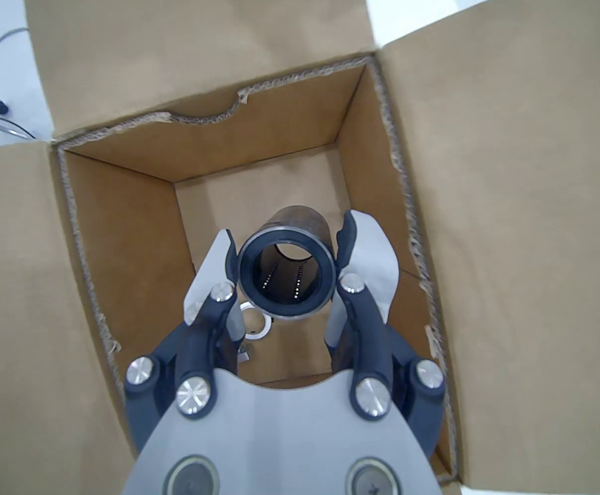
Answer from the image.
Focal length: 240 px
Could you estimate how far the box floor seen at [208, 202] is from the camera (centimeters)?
29.9 cm
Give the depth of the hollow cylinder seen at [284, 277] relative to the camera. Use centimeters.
13.7 cm
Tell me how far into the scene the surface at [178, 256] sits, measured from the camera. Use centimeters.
27.7 cm
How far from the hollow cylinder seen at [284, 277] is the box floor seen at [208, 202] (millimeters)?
209 mm
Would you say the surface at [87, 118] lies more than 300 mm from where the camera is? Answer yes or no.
no
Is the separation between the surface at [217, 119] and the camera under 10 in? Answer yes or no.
yes
